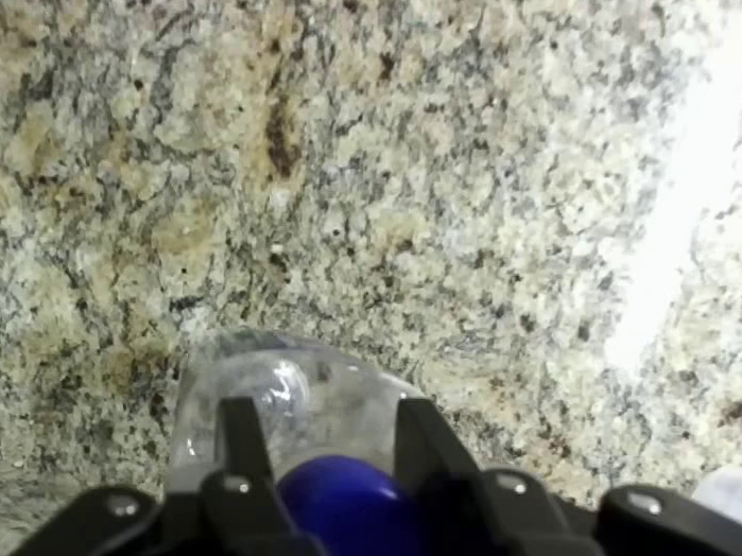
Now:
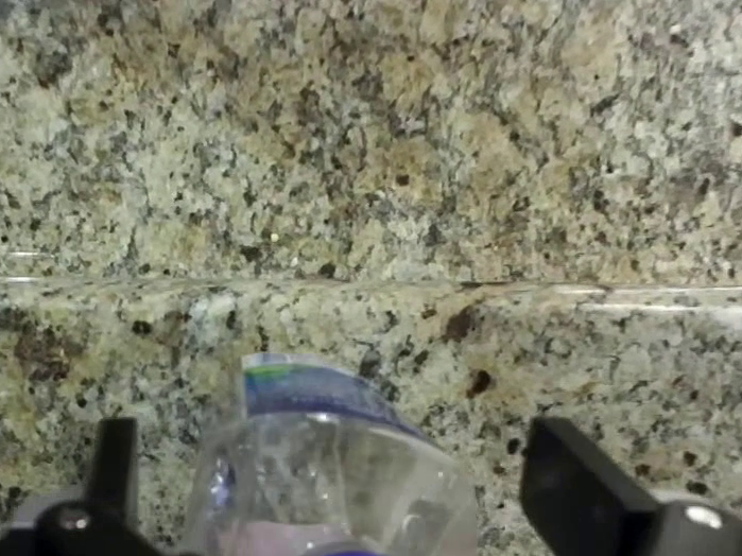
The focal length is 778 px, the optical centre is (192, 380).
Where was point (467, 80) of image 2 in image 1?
[45, 225]
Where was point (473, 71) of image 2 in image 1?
[54, 219]
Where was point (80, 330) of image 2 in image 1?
out of view
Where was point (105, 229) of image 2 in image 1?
out of view
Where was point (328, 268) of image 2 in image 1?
out of view
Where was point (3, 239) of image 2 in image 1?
out of view
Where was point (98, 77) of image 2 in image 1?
out of view
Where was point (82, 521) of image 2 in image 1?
on the gripper
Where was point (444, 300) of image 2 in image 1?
out of view
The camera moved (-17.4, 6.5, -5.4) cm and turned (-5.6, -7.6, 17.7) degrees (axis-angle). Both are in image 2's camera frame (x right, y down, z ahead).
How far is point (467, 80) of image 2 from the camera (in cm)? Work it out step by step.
Same point in image 1: (45, 225)
Lens distortion: small
Without the rotation = (45, 225) rotated by (5.6, 7.6, -17.7) degrees = (95, 186)
Disparity in x = 95 - 467 = -372 px
Pixels from centre = 95 - 192 = -97 px
Depth = (focal length × move right - pixels from centre × move ahead) / disparity = (778 × (-17.4) - (-97) × (-5.4)) / (-372) = (-13537.2 - 523.8) / (-372) = -14061 / (-372) = 37.8 cm
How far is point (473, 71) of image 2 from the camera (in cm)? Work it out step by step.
Same point in image 1: (54, 219)
Lens distortion: small
Without the rotation = (54, 219) rotated by (5.6, 7.6, -17.7) degrees = (101, 177)
Disparity in x = 101 - 473 = -372 px
Pixels from centre = 101 - 192 = -91 px
Depth = (focal length × move right - pixels from centre × move ahead) / disparity = (778 × (-17.4) - (-91) × (-5.4)) / (-372) = (-13537.2 - 491.4) / (-372) = -14028.6 / (-372) = 37.7 cm
